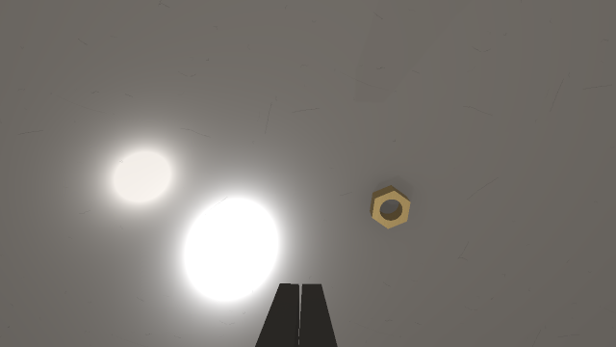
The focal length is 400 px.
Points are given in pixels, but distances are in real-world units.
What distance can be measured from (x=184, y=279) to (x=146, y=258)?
2.5 centimetres

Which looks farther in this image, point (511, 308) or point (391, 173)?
point (511, 308)

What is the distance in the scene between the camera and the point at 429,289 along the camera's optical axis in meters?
0.240

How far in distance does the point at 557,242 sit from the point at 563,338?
67mm

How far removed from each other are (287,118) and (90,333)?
0.187 metres

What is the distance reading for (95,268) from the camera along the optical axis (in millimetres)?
241

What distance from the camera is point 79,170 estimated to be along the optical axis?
8.81 inches

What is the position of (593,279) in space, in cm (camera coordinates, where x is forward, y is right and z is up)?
(23.6, 16.9, -6.2)

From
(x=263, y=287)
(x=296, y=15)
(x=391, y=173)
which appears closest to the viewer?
(x=296, y=15)

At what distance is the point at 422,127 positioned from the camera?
21.3 cm

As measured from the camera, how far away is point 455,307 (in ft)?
0.797

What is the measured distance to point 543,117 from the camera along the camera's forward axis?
0.210m

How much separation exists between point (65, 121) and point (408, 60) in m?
0.185

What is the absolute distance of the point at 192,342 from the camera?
254 millimetres

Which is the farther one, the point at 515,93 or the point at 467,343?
the point at 467,343

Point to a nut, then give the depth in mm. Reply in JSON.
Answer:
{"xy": [393, 216], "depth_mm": 222}

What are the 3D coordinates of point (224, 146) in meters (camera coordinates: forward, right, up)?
(0.218, -0.046, 0.014)

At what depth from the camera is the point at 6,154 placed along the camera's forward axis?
0.222m
